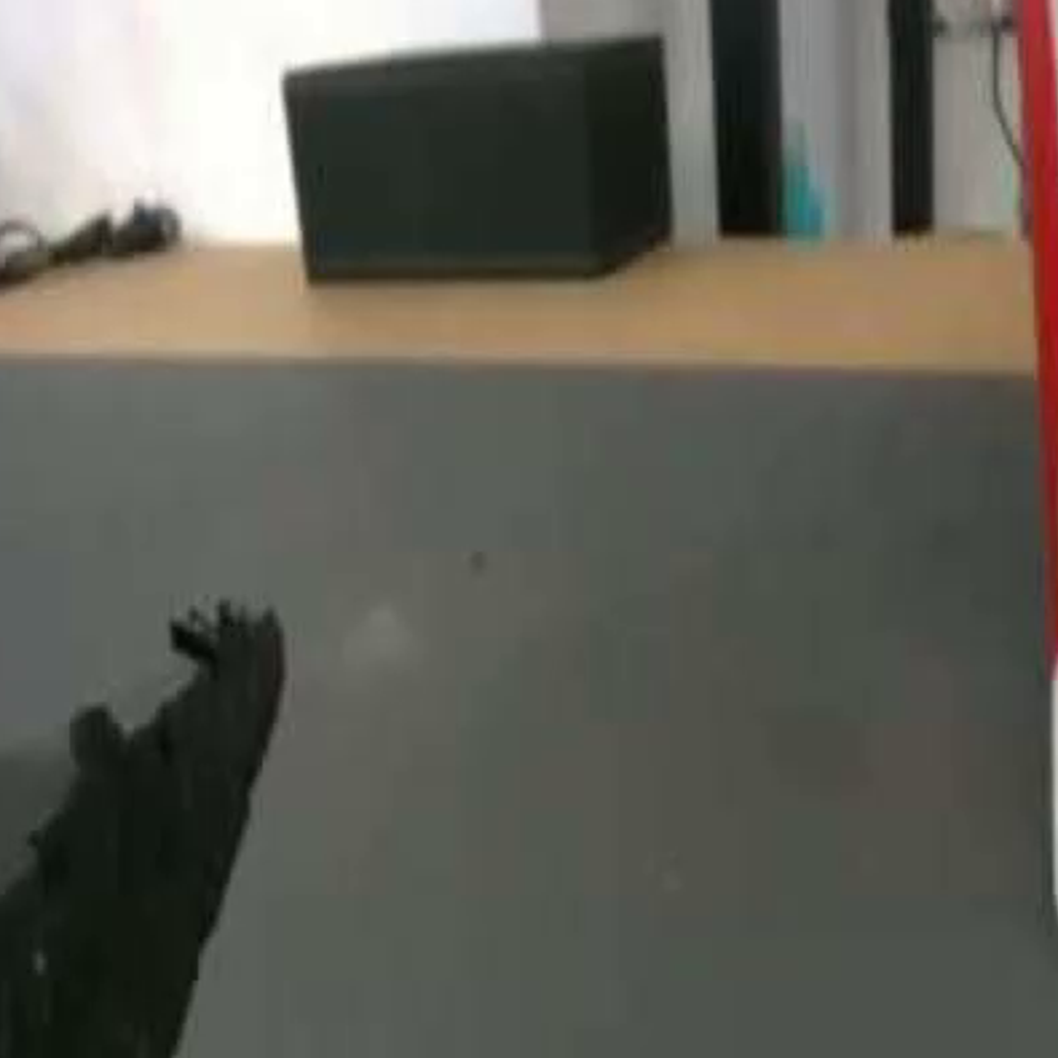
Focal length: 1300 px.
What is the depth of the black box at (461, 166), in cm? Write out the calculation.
Physical size ≈ 22.9 cm
Edges: (295, 179), (667, 152)
Apparent size = sqrt((667 - 295)^2 + (179 - 152)^2) = 373 px
Depth = focal length * physical size / apparent size = 1300 * 22.9 / 373 = 79.8 cm
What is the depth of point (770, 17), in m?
0.945
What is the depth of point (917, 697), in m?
0.336
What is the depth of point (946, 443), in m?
0.487
